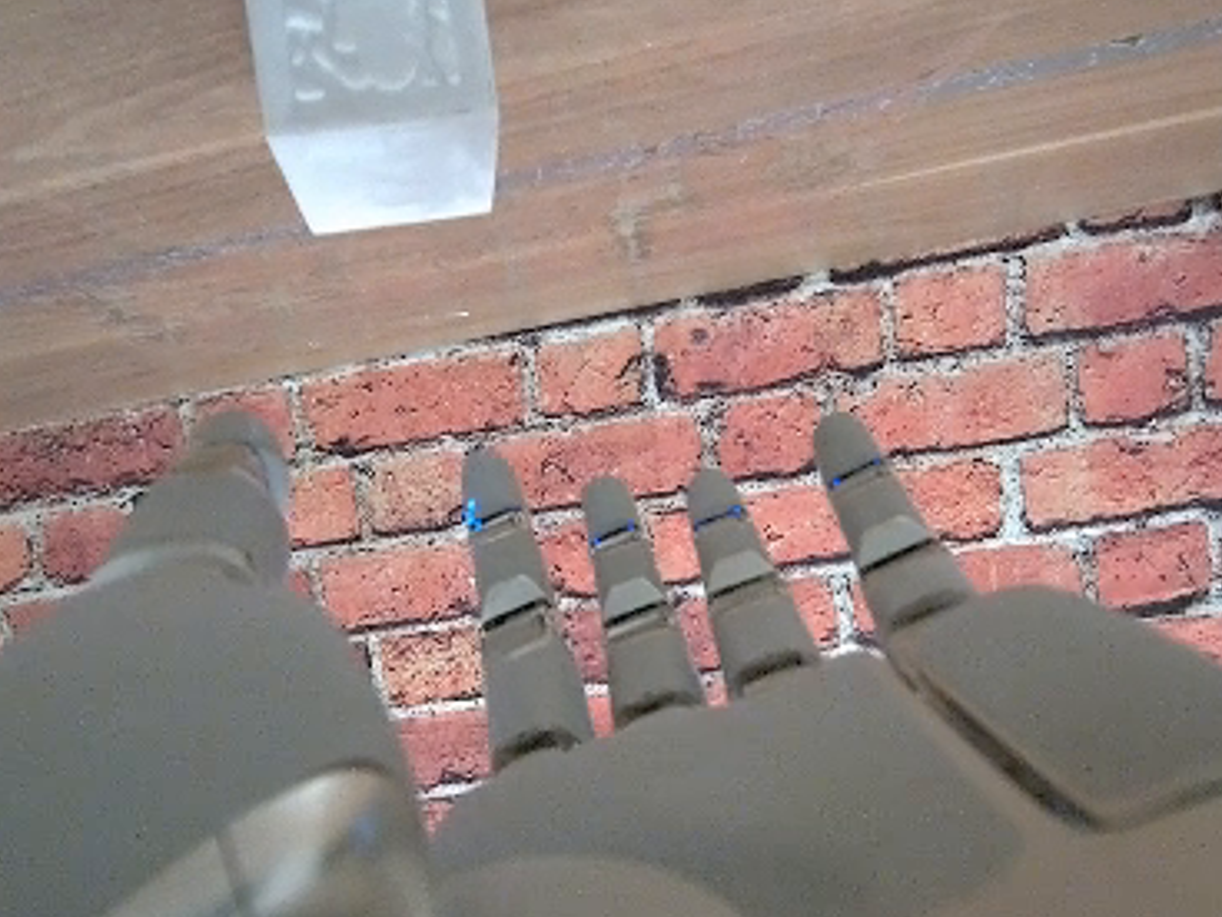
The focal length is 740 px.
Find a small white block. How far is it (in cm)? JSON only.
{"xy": [363, 64], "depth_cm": 16.6}
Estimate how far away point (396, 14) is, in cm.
16.7
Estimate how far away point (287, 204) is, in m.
0.314
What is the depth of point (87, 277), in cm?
35.2
